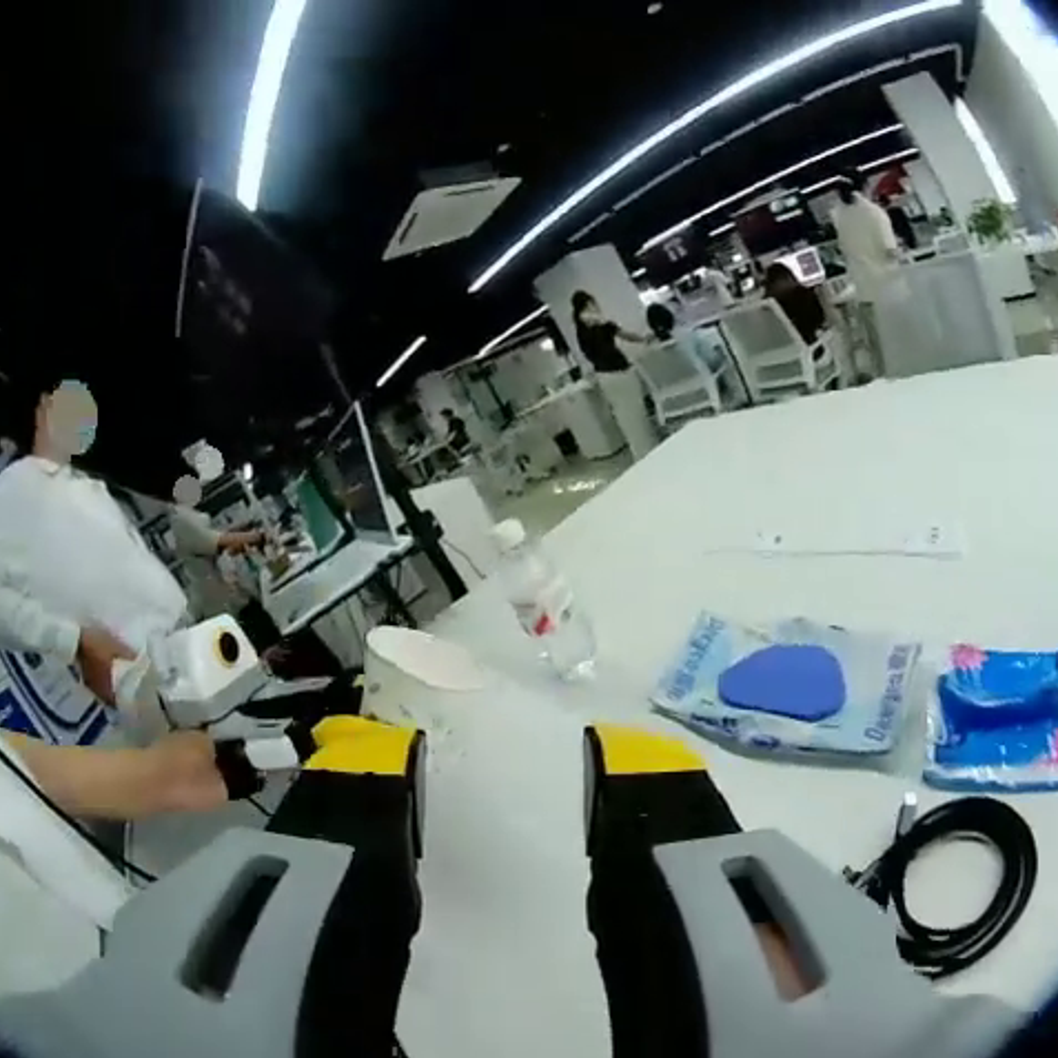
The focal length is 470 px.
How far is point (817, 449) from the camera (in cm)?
62.8
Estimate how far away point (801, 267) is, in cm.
238.7
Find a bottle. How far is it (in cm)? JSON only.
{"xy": [542, 597], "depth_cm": 43.6}
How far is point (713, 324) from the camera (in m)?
2.970
